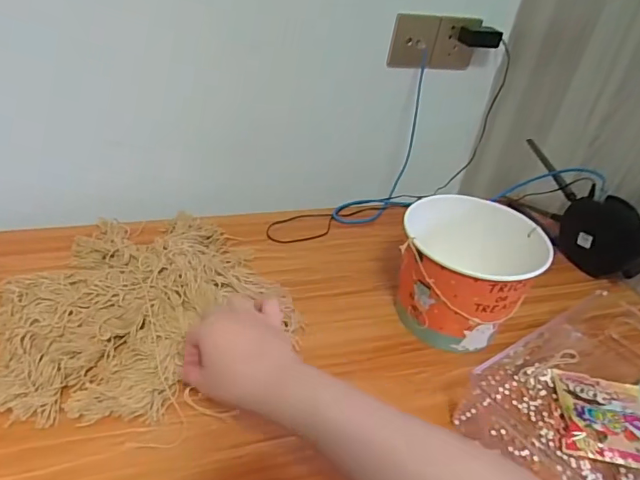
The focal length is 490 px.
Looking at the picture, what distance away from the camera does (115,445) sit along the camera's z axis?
456 millimetres

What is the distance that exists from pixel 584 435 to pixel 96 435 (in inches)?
19.06

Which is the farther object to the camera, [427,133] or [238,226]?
[427,133]

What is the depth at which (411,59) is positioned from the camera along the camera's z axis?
90.5cm

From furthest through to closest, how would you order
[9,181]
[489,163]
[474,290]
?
1. [489,163]
2. [9,181]
3. [474,290]

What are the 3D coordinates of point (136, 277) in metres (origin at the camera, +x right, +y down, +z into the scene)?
(-0.213, 0.044, 0.555)

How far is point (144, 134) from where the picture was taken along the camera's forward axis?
101.3 centimetres

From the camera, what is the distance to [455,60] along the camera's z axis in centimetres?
95.1

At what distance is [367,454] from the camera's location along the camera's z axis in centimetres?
35.2

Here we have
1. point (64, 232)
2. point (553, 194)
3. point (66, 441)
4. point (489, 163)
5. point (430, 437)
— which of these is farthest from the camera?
point (489, 163)

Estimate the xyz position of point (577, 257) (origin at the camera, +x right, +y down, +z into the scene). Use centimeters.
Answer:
(38.7, 2.6, 76.5)

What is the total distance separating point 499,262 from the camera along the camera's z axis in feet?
2.019

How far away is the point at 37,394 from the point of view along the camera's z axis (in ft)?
1.567

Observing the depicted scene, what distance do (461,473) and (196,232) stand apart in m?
0.491

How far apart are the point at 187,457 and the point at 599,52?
800 millimetres

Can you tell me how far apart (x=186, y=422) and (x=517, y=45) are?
0.864 metres

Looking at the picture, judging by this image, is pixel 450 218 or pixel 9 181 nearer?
pixel 450 218

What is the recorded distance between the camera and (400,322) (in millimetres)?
638

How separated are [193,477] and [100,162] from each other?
2.478ft

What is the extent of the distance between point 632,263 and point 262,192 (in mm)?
695

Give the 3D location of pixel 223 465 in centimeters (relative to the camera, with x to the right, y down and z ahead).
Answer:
(-9.1, 21.1, 45.3)

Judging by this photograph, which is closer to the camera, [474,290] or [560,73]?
[474,290]

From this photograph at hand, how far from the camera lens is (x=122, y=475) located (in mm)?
437
